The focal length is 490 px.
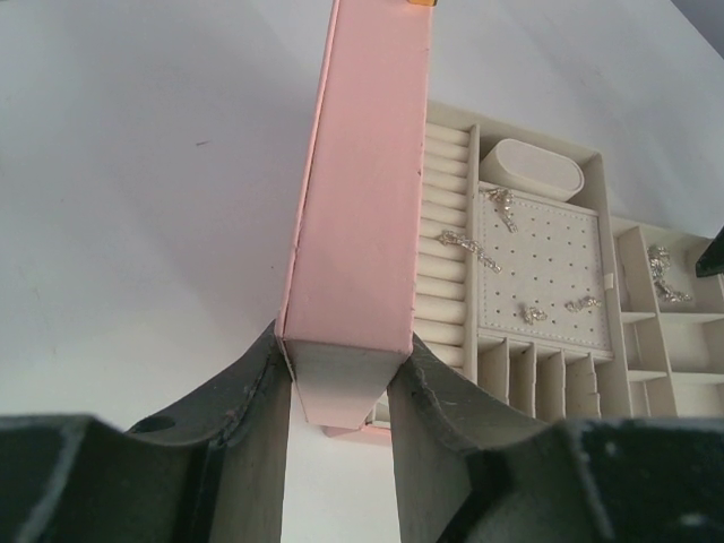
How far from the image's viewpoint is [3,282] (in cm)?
29.7

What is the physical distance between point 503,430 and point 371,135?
0.238 feet

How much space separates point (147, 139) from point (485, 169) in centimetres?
25.2

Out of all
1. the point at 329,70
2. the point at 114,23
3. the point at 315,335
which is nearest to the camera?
the point at 315,335

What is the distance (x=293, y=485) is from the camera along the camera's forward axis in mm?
305

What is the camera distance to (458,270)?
0.309m

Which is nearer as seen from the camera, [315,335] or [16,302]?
[315,335]

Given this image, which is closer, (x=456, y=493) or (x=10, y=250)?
(x=456, y=493)

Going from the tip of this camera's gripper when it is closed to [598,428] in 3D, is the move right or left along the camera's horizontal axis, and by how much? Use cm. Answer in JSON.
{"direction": "right", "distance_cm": 2.3}

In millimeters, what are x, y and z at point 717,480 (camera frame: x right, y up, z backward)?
(23, -14, -32)

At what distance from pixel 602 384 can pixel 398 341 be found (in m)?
0.275

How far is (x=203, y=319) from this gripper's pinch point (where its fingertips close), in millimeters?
204

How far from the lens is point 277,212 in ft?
1.215

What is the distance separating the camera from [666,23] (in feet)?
2.055

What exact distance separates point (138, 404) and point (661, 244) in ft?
1.509

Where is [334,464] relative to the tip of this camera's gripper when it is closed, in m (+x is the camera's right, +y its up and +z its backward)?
(-0.012, -0.108, -0.167)

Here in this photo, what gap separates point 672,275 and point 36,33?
577mm

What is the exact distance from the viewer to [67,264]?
0.312m

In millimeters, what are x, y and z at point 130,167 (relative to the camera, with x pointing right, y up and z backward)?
(-169, 76, -349)

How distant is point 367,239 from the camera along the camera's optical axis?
104 mm

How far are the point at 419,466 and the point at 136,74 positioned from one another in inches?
15.46

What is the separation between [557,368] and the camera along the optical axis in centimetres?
30.8

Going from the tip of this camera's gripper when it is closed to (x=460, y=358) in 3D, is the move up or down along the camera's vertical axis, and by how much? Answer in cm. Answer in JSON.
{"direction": "down", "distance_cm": 3.3}

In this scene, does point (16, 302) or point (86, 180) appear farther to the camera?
point (86, 180)

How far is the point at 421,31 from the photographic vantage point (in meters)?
0.129

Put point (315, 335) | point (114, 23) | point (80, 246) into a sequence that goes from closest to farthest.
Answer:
1. point (315, 335)
2. point (80, 246)
3. point (114, 23)

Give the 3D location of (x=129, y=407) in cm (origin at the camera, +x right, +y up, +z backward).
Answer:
(-14.3, -8.4, -29.3)
